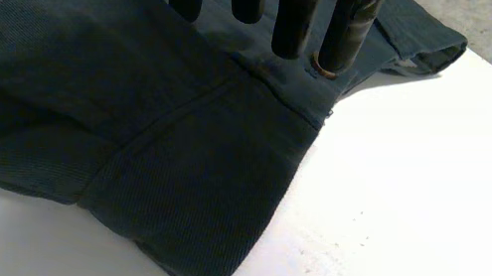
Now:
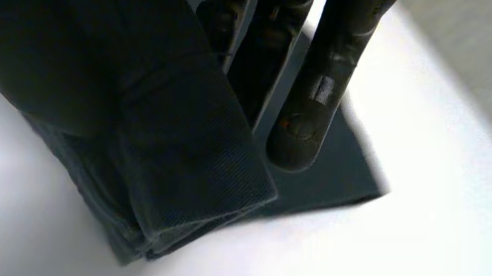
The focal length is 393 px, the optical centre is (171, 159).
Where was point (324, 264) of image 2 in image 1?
[439, 250]
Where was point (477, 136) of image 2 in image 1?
out of view
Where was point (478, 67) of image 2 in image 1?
[485, 18]
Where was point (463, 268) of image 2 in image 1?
out of view
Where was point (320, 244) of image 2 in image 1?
[418, 219]
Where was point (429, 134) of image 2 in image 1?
[469, 85]
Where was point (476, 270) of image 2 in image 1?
out of view
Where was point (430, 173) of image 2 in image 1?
out of view
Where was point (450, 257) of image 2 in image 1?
out of view
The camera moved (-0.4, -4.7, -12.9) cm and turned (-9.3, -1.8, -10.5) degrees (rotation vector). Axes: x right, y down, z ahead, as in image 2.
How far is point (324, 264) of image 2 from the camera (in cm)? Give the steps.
In image 1: (439, 250)
Lens distortion: small
With the camera's turn undone = (439, 250) rotated by (9.3, 1.8, 10.5) degrees = (433, 234)
Parallax in x = 433 - 324 = 109 px
Pixels from centre = 433 - 171 = 262 px
Depth = (focal length * move right - pixels from centre * move ahead) / parallax = (393 * (-0.4) - 262 * (-12.9)) / 109 = (-157.2 - (-3379.8)) / 109 = 3222.6 / 109 = 29.6 cm
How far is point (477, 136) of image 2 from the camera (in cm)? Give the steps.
In image 1: out of view, so can't triangulate
Depth ≈ 59.2 cm
